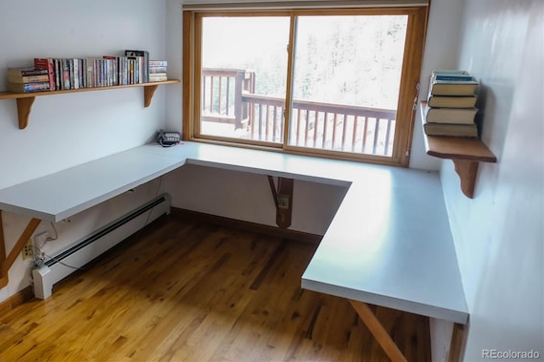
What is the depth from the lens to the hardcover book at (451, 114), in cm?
147.1
